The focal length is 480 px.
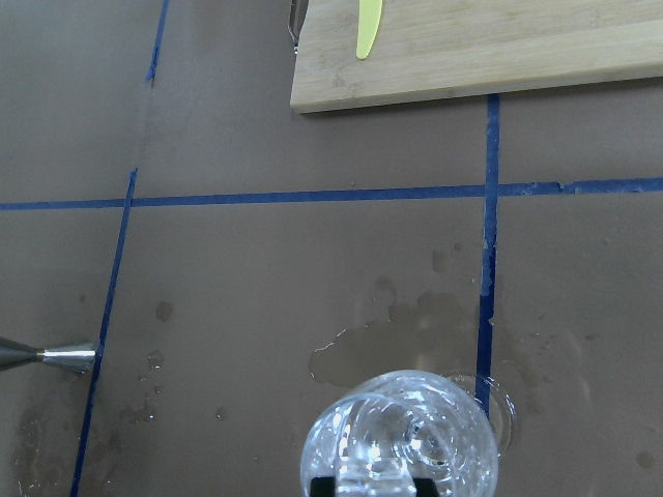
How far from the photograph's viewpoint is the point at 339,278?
1.379 feet

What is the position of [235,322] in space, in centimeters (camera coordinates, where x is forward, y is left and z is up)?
(45.5, 9.2, -7.2)

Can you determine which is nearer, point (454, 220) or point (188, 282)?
point (454, 220)

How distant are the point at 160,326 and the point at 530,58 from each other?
16.56 inches

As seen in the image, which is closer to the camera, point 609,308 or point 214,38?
point 609,308

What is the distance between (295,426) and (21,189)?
50.8 cm

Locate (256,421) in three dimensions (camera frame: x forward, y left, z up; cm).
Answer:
(42.3, 6.7, -15.5)

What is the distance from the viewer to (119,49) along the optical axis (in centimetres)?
61.7

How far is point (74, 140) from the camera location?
0.616 m

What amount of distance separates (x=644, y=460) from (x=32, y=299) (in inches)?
25.04

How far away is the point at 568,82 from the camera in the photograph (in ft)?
1.198

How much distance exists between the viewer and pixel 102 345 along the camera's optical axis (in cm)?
52.0

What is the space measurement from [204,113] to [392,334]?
32.3 cm

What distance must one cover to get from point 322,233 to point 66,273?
13.25 inches

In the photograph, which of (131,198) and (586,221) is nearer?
(586,221)

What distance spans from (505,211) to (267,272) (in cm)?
21.7

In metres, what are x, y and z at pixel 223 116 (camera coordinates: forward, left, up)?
(0.517, 0.118, 0.141)

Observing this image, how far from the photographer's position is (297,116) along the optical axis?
47.6 cm

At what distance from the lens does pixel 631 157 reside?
34.4 centimetres

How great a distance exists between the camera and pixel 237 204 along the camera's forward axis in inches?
19.05

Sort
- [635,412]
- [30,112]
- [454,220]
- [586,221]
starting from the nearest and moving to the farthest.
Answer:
[635,412] < [586,221] < [454,220] < [30,112]

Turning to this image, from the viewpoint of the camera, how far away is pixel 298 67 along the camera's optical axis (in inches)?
18.38

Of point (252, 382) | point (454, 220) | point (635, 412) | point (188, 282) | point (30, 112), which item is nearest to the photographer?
point (635, 412)
